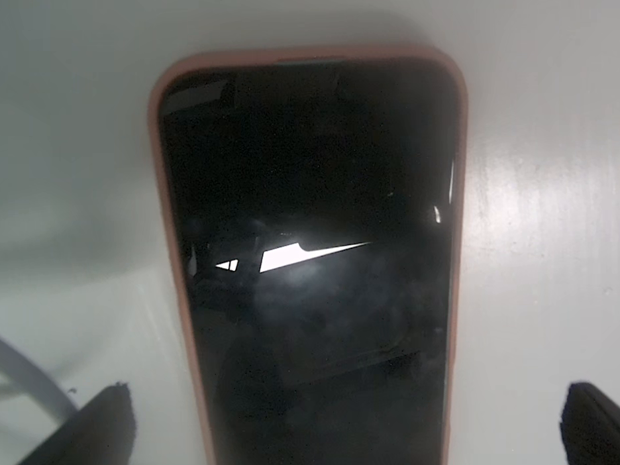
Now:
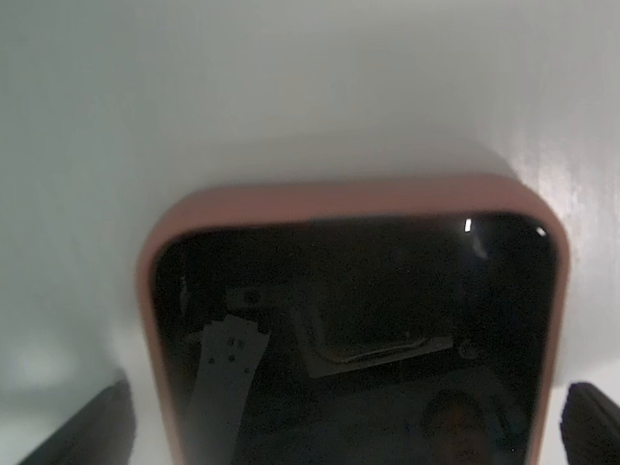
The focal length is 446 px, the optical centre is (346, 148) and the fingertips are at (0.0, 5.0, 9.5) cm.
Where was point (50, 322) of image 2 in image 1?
[75, 177]
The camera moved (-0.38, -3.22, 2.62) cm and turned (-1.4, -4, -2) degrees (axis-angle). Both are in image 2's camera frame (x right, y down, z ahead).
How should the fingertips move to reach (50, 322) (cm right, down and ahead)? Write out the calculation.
Same point in image 1: (75, 177)
Lens distortion: small
Without the rotation = (75, 177) rotated by (1.4, 4, 2) degrees = (116, 157)
Parallax in y = 157 - 322 = -165 px
Pixels from centre = 157 - 148 = 9 px
Depth = (focal length * move down - pixels from centre * move ahead) / parallax = (446 * (-3.22) - 9 * 2.62) / (-165) = (-1436.12 - 23.58) / (-165) = -1459.7 / (-165) = 8.8 cm
Right of the camera ~ -5.9 cm
Down from the camera ~ 3.2 cm
From the fingertips = (right, down, depth) - fingertips = (-5.9, 3.2, 8.8) - (0.0, 5.0, 9.5) = (-5.9, -1.8, -0.7) cm
Would closing now pinch that exact spot? no
